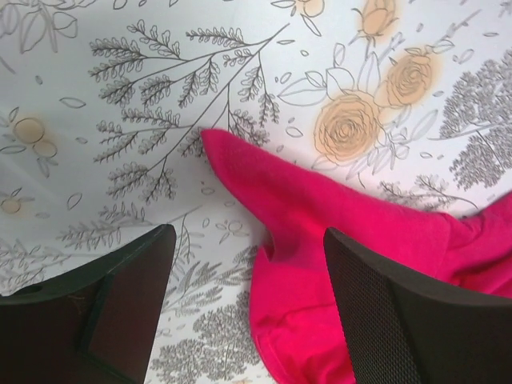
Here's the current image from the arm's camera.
- Hey, is the red cloth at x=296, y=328 within 100 mm of your fingertips right now? Write 1 for yes and 0 for no.
= 0
